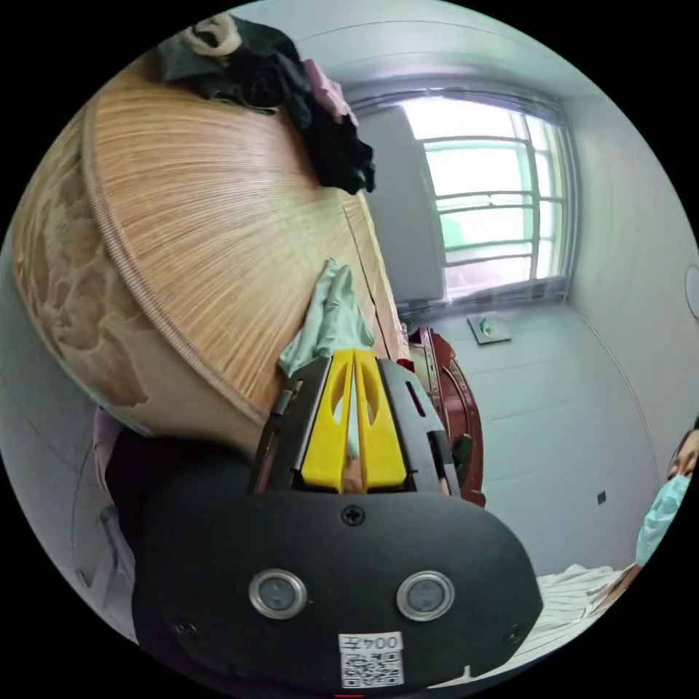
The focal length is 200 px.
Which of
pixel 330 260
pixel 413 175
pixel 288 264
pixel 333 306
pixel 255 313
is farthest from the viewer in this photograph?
pixel 413 175

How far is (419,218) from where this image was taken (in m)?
2.185

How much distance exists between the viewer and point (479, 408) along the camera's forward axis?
82.40 inches

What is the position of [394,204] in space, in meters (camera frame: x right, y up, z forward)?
(0.521, 1.844, 2.081)

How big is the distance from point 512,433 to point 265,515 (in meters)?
2.586

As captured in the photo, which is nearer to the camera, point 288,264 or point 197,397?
point 197,397

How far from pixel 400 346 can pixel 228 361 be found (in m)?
2.173

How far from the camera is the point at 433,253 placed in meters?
2.525

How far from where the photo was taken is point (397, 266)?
268.0 centimetres

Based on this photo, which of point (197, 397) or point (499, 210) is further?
point (499, 210)

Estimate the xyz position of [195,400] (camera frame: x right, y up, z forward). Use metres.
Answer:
(-0.164, -0.047, 0.176)

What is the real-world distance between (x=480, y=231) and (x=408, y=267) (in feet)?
4.155

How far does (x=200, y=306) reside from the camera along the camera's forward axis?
0.171m

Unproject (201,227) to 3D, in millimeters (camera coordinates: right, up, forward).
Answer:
(-168, 144, 166)

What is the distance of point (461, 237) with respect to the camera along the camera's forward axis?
96.25 inches

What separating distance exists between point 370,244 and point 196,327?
146.6cm

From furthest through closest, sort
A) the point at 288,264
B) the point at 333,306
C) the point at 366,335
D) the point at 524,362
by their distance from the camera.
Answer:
1. the point at 524,362
2. the point at 366,335
3. the point at 333,306
4. the point at 288,264

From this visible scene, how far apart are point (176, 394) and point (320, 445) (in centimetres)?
19.2

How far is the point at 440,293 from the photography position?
2977 mm

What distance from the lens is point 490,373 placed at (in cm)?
230.9

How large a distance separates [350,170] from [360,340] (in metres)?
0.580

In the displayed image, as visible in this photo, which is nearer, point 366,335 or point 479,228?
point 366,335

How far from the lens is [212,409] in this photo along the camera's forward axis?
0.190 meters
